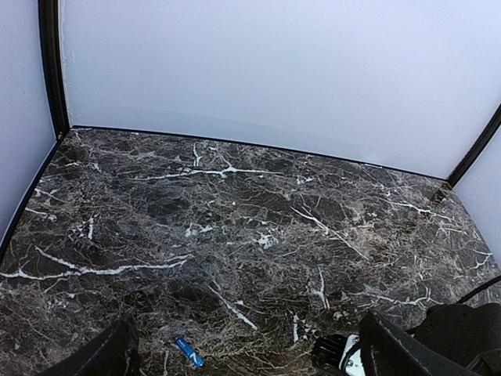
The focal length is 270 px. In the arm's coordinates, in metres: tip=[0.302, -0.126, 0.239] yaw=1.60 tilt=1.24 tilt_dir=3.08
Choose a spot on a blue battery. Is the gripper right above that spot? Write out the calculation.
Blue battery: pixel (189, 354)
Spot straight below the gripper: below the picture
Offset right in the picture: about -0.023 m
Offset up in the picture: about -0.014 m (as if seen from straight overhead; perspective puts the point's pixel above the landing spot)
Picture right, in the arm's axes = (cos(yaw), sin(yaw)) = (cos(1.60), sin(1.60)) = (-0.029, 1.000)
Picture up, in the arm's axes = (-sin(yaw), cos(yaw)) = (-1.000, -0.029)
Move = offset right * picture right + offset up * picture up = -0.023 * (-0.029, 1.000) + (-0.014) * (-1.000, -0.029) = (0.015, -0.023) m
New position = tip + move = (0.302, -0.126) + (0.015, -0.023) = (0.317, -0.149) m
Distance to move = sqrt(0.015^2 + (-0.023)^2) = 0.027 m
Lined up (within 0.02 m)? 0.027 >= 0.02, so no
